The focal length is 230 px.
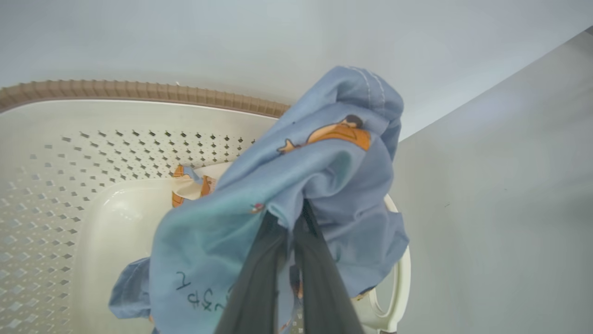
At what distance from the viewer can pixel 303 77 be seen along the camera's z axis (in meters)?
0.190

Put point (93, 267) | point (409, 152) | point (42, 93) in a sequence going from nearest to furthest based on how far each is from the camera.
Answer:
point (42, 93), point (93, 267), point (409, 152)

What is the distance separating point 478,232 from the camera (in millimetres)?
394

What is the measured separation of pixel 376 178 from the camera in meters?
0.099

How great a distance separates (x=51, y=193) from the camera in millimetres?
186

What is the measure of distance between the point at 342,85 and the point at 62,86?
0.675 feet

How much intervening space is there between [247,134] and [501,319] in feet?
1.596

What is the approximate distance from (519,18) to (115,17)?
25.5 centimetres

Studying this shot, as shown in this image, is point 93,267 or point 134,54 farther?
point 93,267

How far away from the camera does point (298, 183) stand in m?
0.084

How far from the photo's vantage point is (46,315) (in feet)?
0.589

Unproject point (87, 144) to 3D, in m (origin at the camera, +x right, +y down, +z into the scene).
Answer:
(-0.172, -0.015, 0.185)

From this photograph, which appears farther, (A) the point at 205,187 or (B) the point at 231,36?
(A) the point at 205,187

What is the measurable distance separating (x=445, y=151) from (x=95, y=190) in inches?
21.28

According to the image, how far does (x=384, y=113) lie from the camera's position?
0.103m

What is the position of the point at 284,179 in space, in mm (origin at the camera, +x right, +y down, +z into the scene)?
(-4, 6, 82)

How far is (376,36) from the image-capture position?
15.5 centimetres

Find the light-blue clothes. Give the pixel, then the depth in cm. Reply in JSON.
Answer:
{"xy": [324, 185], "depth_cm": 8.8}
